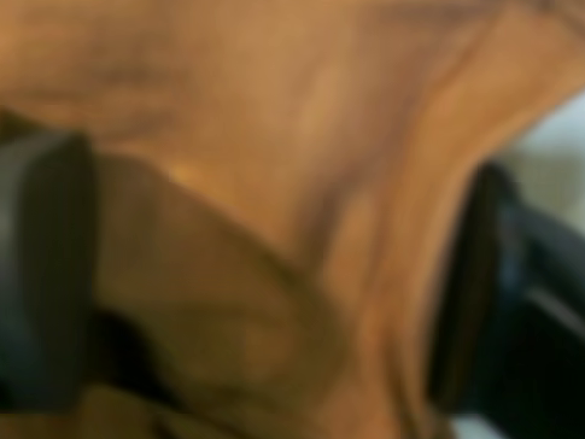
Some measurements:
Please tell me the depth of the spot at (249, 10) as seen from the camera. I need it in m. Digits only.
0.091
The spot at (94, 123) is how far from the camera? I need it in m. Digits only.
0.099
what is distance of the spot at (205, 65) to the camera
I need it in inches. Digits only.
3.7
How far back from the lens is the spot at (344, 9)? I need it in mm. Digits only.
90
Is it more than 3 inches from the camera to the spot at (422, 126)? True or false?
True.
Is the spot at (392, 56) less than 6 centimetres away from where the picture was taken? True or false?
False.
